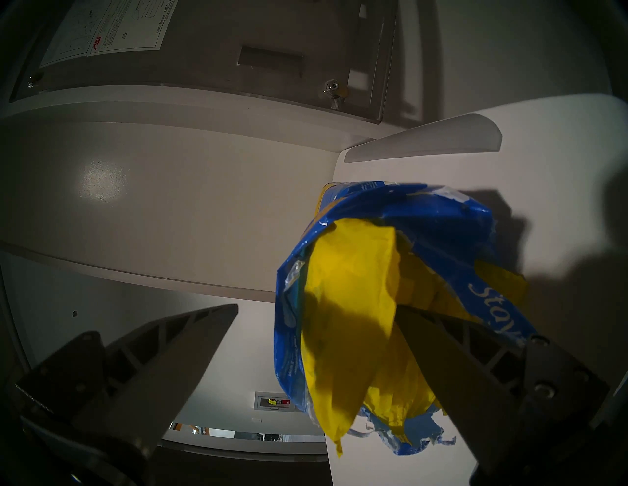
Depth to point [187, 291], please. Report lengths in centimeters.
69.3
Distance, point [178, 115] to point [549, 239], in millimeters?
602
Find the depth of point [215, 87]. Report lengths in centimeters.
27.8
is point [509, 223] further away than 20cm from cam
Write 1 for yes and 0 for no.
0
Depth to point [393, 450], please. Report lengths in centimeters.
10.4
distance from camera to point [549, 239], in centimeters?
9.6
